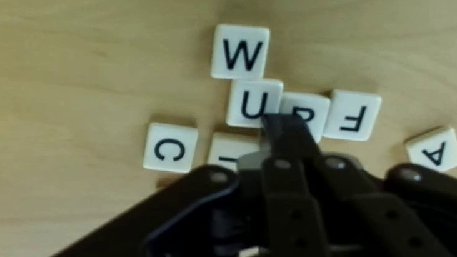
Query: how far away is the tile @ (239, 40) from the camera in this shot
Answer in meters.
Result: 0.15
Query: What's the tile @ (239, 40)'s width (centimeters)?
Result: 2
